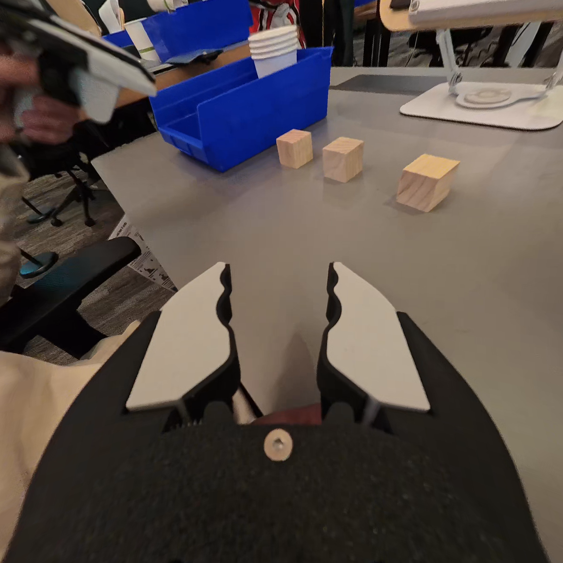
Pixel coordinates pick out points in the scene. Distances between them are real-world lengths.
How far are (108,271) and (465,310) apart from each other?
17.71 inches

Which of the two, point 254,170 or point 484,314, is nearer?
point 484,314

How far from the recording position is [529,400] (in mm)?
141

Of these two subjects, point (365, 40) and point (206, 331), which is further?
point (365, 40)

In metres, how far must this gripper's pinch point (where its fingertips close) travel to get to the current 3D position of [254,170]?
0.31

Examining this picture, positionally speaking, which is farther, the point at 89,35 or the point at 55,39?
the point at 89,35

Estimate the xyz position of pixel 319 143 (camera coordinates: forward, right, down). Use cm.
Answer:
(41.8, 6.7, -24.5)

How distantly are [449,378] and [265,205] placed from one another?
29.8cm

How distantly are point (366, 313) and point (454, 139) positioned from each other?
400 mm

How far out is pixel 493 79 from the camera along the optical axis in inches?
17.89

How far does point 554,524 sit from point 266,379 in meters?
0.16

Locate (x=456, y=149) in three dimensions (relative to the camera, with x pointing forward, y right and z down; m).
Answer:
(0.327, 0.242, -0.182)

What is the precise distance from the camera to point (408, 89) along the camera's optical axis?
506mm

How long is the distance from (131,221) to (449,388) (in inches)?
16.66

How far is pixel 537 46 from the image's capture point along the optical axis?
1603 mm

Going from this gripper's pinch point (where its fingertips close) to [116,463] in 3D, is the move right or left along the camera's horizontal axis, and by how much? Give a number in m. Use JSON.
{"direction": "left", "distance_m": 0.034}

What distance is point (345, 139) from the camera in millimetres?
321

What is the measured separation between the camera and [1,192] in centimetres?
26.3

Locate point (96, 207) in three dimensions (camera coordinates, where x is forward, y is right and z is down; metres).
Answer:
(2.091, -1.634, -0.653)

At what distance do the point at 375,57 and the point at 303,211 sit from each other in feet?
10.19

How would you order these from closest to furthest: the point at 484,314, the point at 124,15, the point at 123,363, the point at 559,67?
the point at 123,363
the point at 484,314
the point at 559,67
the point at 124,15

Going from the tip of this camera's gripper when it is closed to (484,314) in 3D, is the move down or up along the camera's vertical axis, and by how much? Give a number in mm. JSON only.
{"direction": "down", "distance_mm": 34}

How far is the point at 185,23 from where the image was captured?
681 mm

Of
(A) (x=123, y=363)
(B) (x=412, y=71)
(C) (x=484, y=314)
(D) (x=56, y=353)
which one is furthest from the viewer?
(D) (x=56, y=353)

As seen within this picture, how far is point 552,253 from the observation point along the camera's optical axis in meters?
0.20

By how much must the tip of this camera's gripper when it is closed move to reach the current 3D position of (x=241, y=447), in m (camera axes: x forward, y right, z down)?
(-0.095, -0.008, 0.044)

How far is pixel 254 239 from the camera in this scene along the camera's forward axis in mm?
283
